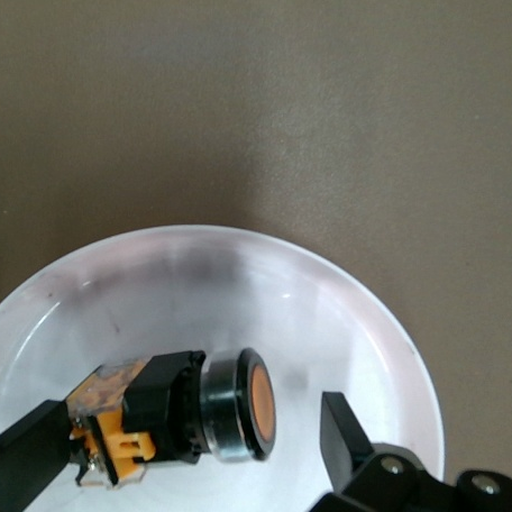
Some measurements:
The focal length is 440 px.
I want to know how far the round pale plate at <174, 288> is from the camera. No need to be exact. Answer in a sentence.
The round pale plate at <174, 288> has a depth from the camera of 162 mm.

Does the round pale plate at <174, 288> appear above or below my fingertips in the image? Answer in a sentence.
The round pale plate at <174, 288> appears above the fingertips in the image.

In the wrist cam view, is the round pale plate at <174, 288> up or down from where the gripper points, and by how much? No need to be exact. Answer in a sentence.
In the eye-in-hand camera, the up/down gap between the gripper's aim and the round pale plate at <174, 288> is 43 mm up.

